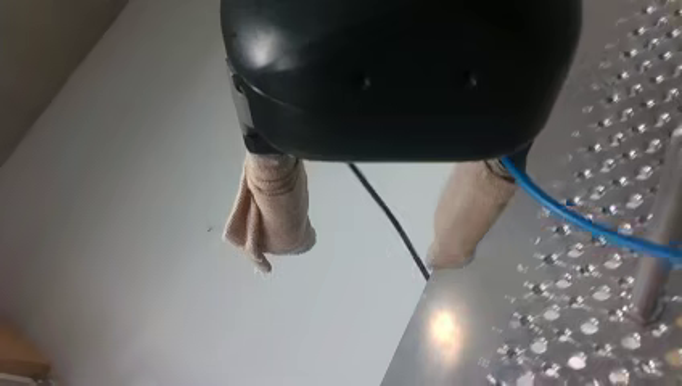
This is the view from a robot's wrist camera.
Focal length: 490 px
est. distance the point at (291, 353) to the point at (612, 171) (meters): 0.912
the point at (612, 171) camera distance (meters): 0.298
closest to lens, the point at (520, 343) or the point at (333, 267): point at (520, 343)
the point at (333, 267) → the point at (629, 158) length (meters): 0.892
